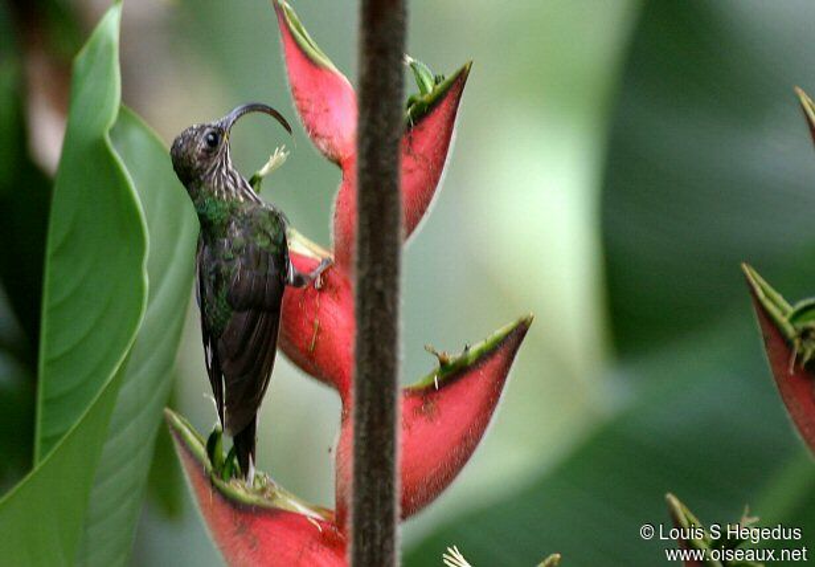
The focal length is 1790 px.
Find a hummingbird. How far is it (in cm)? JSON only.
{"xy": [236, 276], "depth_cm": 57.0}
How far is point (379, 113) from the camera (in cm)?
41.1
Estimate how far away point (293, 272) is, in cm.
54.8
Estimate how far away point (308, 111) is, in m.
0.538
